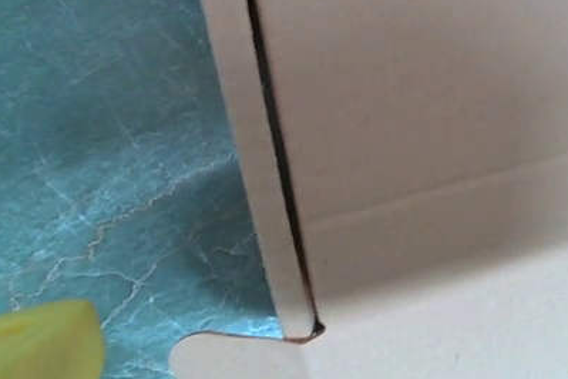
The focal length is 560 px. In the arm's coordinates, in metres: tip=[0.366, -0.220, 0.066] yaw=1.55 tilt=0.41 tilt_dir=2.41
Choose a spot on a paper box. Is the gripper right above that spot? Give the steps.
Paper box: at (504, 63)
Where the gripper would land: (336, 281)
Error right in the picture ≈ 0.033 m
Error up in the picture ≈ 0.043 m
Picture right, in the arm's axes = (cos(yaw), sin(yaw)) = (cos(1.55), sin(1.55)) = (0.021, 1.000)
Picture up, in the arm's axes = (-sin(yaw), cos(yaw)) = (-1.000, 0.021)
Move = error right · picture right + error up · picture up = 0.033 · (0.021, 1.000) + 0.043 · (-1.000, 0.021) = (-0.042, 0.034) m
Target = tip + move = (0.366, -0.220) + (-0.042, 0.034) = (0.324, -0.186) m
Length of the move = √((-0.042)² + 0.034²) = 0.054 m
Lined up (within 0.02 m)? 0.054 ≥ 0.02, so no
